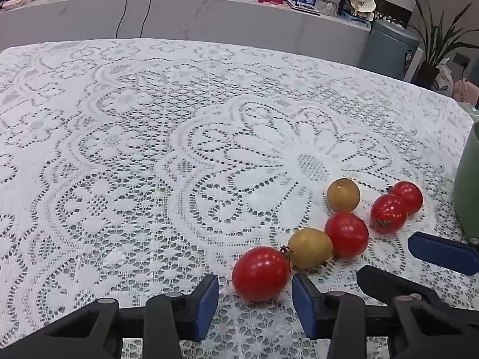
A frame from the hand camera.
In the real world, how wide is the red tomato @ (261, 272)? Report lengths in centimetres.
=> 3
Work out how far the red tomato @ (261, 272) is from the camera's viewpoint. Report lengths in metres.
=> 0.16
